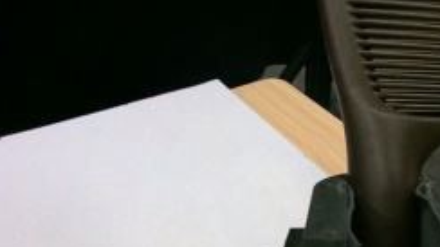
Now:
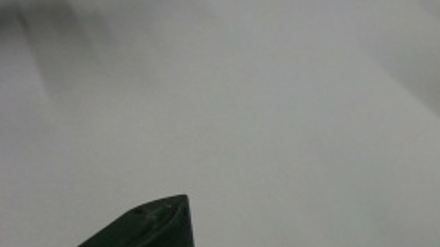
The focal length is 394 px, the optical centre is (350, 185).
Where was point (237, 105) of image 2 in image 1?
out of view
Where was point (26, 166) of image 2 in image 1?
out of view
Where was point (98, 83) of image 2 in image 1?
out of view
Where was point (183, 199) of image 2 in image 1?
on the gripper
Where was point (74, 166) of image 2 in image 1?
out of view
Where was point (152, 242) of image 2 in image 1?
on the gripper
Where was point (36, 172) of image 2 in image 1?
out of view
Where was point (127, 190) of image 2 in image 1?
out of view
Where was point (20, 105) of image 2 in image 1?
out of view
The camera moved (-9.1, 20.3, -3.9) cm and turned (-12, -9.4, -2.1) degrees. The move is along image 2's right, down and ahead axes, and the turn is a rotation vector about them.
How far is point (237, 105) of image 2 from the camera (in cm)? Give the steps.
In image 1: out of view, so can't triangulate
Depth: about 26.9 cm
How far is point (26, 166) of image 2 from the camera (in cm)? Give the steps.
In image 1: out of view, so can't triangulate
Depth: about 23.9 cm
